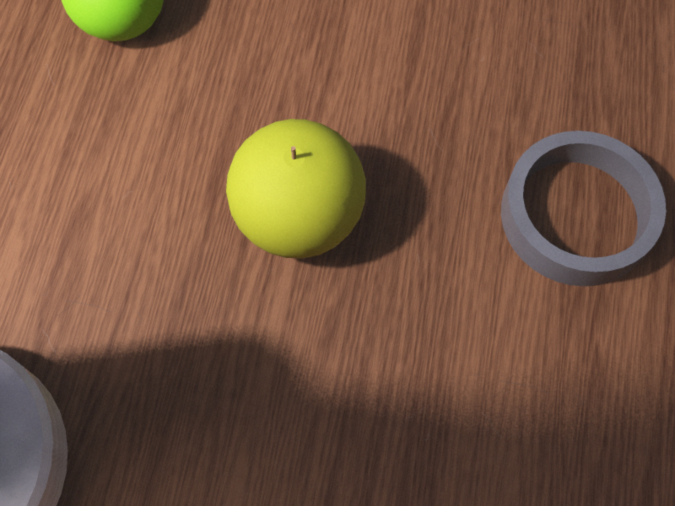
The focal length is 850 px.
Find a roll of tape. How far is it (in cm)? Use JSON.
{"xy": [609, 163], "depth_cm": 53.1}
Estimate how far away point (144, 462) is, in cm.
46.9
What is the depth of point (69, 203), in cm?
52.9
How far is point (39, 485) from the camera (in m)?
0.43
